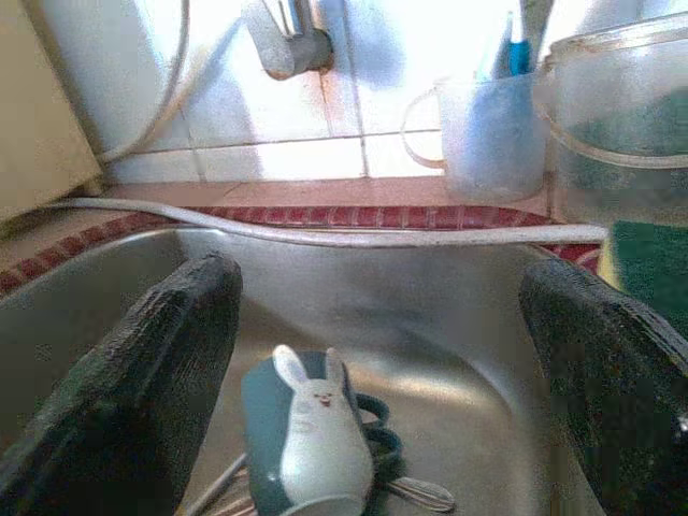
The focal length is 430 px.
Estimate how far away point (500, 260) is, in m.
0.257
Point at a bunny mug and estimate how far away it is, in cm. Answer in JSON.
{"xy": [303, 443], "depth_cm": 24.7}
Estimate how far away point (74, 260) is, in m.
0.367
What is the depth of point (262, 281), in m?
0.368
